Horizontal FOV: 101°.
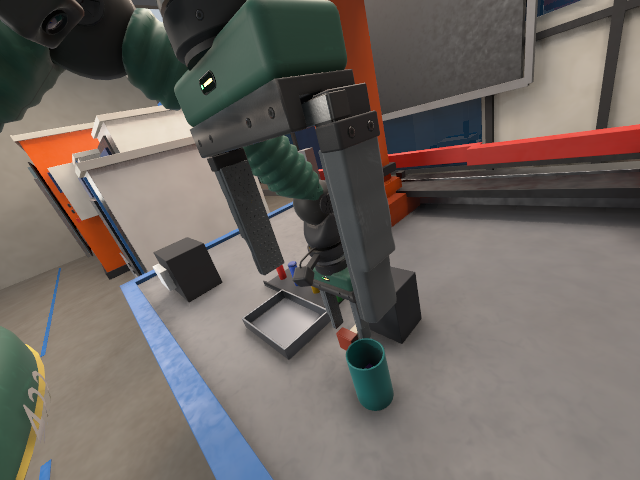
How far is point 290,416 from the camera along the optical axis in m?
0.483

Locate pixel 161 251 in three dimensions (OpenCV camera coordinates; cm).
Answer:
(-61.8, 4.5, 102.9)

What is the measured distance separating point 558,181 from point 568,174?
65 millimetres

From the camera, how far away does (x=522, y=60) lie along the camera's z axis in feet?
8.226

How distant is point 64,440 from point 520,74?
4.608 metres

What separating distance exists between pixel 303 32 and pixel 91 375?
9.904 feet

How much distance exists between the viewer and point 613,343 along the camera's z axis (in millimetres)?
451

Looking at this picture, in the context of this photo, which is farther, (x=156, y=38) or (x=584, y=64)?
(x=584, y=64)

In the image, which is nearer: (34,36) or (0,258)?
(34,36)

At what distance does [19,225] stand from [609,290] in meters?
8.544

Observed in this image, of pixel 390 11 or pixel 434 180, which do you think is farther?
pixel 390 11

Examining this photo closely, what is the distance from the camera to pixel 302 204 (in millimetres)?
393

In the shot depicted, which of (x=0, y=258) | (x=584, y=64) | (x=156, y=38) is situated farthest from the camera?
(x=0, y=258)

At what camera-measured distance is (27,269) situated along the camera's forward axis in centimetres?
570.0

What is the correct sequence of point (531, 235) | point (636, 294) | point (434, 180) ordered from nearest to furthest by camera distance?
point (636, 294)
point (531, 235)
point (434, 180)

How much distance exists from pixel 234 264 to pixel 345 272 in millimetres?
872

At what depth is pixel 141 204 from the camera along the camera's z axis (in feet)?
5.704

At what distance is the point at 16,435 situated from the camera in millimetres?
131

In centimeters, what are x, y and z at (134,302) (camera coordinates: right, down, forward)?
(-74.2, 25.0, 105.5)

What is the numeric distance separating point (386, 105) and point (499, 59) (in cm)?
131.5

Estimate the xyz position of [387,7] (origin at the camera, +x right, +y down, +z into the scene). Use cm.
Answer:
(78.1, -268.9, 305.1)

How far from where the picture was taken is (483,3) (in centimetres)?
248.7

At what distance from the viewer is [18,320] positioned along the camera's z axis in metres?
3.670
